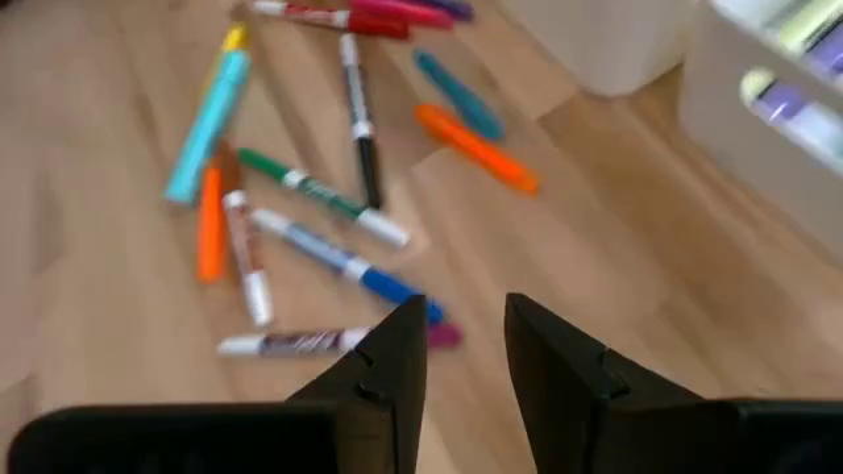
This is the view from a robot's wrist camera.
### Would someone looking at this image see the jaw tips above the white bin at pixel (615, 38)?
No.

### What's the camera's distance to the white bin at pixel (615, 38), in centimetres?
Close to 19.0 cm.

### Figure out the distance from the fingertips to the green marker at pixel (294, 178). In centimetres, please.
Estimated at 18.9 cm.

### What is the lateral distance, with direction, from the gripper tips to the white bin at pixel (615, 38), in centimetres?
7.3 cm to the right or so.

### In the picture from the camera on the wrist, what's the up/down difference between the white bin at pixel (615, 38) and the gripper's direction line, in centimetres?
7.3 cm up in the wrist view.

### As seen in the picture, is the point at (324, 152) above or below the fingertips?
The point at (324, 152) appears above the fingertips in the picture.

